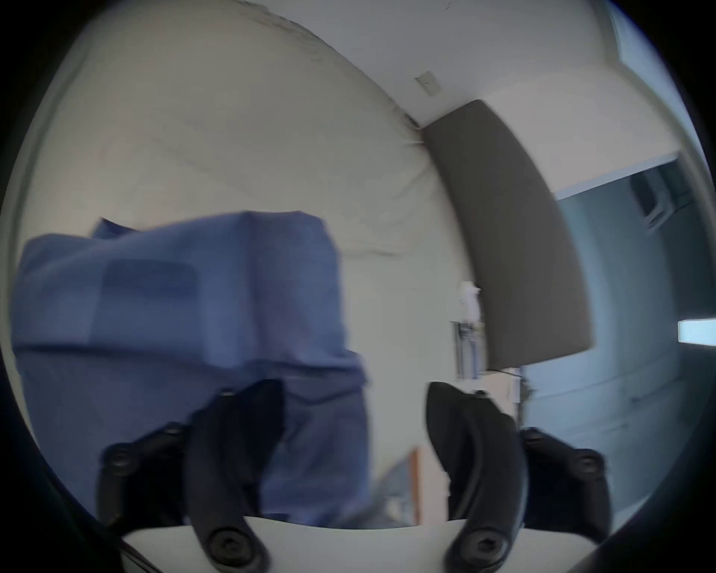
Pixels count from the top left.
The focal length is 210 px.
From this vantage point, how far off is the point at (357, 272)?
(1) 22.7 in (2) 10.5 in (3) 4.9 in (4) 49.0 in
2
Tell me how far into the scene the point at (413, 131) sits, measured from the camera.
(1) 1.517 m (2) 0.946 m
2
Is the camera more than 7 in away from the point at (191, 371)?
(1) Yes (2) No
2
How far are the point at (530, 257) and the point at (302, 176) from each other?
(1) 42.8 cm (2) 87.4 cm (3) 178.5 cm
2
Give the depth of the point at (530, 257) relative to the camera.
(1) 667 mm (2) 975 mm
1
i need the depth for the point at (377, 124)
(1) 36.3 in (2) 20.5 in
2
